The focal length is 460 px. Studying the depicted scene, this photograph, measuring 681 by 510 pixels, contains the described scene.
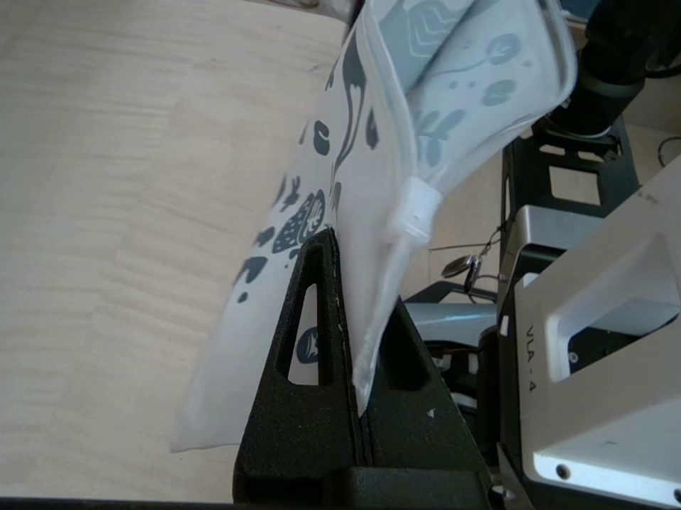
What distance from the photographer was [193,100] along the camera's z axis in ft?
1.04

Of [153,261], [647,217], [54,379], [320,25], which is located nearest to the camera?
[54,379]

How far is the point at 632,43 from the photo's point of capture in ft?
1.62

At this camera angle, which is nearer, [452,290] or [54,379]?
[54,379]

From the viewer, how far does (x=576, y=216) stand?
20.82 inches

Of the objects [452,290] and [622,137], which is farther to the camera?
[452,290]

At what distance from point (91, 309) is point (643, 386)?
0.32m

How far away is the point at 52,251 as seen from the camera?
0.24m

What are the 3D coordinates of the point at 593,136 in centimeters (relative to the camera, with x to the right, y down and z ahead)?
(30.2, -14.3, 58.7)

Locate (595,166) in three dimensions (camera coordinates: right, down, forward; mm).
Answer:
(303, -107, 584)

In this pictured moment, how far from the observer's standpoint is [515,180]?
1.828 ft

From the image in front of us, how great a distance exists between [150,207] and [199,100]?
3.80 inches

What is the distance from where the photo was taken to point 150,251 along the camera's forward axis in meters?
0.25

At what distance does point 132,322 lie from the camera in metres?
0.23

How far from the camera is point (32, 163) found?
0.881 feet

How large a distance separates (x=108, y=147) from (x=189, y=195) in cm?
6.6

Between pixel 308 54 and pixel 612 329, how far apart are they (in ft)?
1.27

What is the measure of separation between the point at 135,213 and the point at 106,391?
105mm

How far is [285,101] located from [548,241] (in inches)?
12.74

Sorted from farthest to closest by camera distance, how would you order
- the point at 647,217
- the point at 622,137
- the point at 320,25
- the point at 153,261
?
the point at 622,137
the point at 320,25
the point at 647,217
the point at 153,261

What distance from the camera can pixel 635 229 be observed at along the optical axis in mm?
331

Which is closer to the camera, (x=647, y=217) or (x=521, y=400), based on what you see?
(x=647, y=217)

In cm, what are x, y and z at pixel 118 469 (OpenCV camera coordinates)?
(-9.8, 9.5, 19.4)
